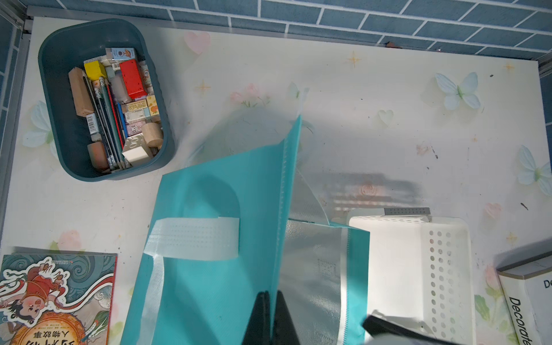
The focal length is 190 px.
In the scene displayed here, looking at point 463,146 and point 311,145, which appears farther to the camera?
point 463,146

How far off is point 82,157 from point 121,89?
0.127m

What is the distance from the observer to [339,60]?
0.420 m

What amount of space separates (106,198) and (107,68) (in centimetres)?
22.6

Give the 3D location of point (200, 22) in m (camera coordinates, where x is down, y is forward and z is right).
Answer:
(-0.325, 0.412, -0.148)

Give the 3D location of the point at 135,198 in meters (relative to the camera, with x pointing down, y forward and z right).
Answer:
(0.023, 0.354, -0.247)

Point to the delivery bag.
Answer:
[208,194]

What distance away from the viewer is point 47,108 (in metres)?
0.300

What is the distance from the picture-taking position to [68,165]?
0.295 m

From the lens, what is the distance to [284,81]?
0.404 metres

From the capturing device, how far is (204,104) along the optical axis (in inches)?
15.07

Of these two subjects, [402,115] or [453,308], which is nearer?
[453,308]

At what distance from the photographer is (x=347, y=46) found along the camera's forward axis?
42.5cm

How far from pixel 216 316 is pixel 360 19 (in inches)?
20.79

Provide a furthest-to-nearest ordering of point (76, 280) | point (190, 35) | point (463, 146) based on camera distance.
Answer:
1. point (463, 146)
2. point (190, 35)
3. point (76, 280)

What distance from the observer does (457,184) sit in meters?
0.414

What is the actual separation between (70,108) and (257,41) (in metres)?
0.361

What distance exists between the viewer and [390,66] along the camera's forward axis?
429mm
